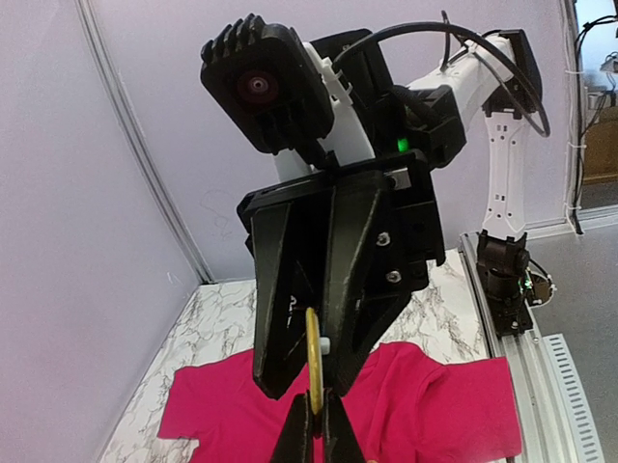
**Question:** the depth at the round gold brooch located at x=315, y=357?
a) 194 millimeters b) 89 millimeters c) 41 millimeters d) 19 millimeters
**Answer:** b)

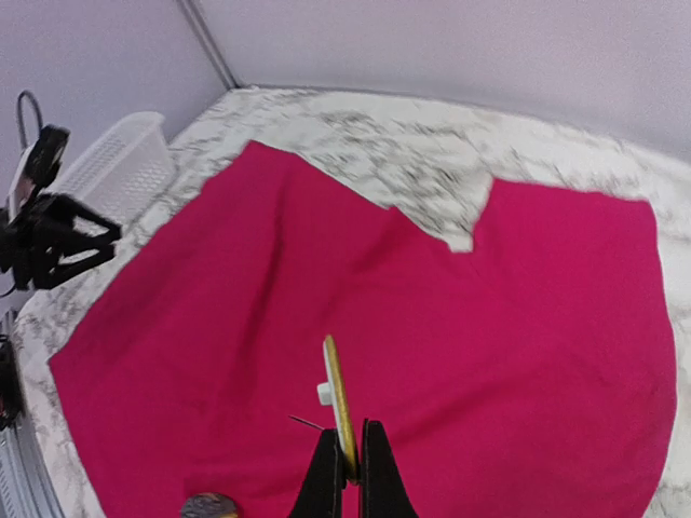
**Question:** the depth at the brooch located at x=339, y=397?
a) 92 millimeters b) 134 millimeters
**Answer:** a)

